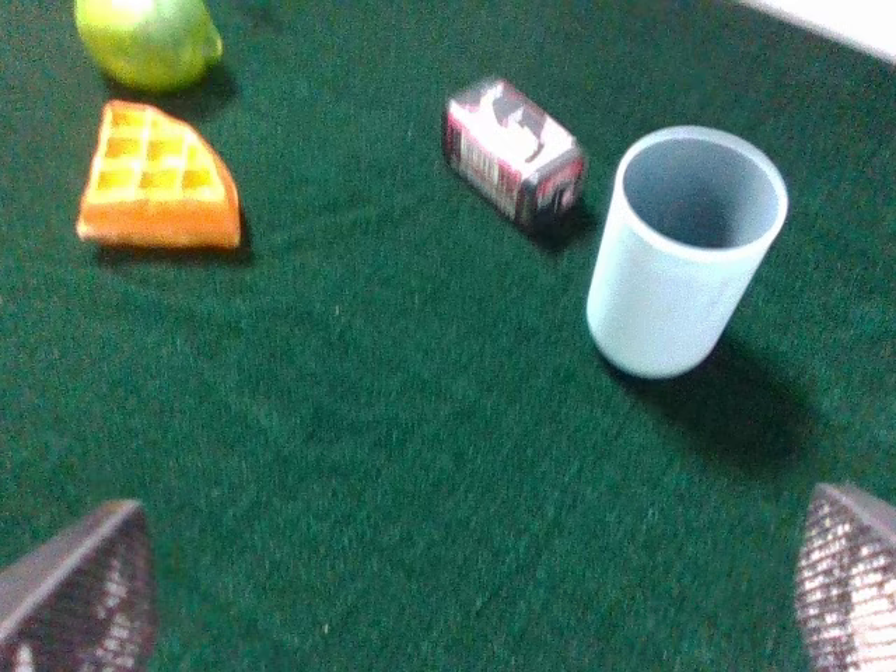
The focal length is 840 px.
measured fingertip distance to the box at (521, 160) - 36.1 cm.
gripper advance to level with the cup - 29.8 cm.
the cup lateral offset relative to the gripper - Right 11.7 cm.
